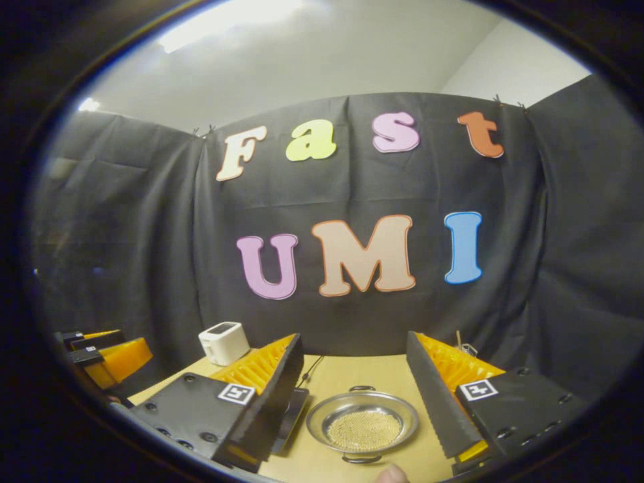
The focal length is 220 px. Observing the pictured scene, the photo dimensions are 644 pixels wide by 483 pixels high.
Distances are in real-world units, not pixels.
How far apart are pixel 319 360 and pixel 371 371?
227 millimetres

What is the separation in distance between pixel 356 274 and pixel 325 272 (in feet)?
0.393

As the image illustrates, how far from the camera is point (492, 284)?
65.7cm

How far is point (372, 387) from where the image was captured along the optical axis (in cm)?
52.1

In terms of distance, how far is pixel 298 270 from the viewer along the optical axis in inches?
32.53

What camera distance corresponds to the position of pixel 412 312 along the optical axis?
738mm

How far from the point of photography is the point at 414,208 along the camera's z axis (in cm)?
74.4

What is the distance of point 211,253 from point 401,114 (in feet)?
3.689

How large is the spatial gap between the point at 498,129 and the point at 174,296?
1814 millimetres

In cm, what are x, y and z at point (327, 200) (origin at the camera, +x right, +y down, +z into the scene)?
(1.7, -17.9, 81.1)

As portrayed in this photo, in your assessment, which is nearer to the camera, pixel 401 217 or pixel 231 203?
pixel 401 217

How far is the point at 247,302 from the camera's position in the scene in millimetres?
870

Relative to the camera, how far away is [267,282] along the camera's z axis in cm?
85.1

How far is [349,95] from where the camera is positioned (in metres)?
0.818

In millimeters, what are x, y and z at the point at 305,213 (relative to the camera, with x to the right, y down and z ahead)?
(-65, -122, 826)

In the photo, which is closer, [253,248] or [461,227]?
[461,227]

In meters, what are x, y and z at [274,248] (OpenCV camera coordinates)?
(-0.193, 0.031, 0.847)

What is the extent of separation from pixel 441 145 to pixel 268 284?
3.222 feet

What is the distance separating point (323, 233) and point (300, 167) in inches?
12.96

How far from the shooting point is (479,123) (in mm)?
680
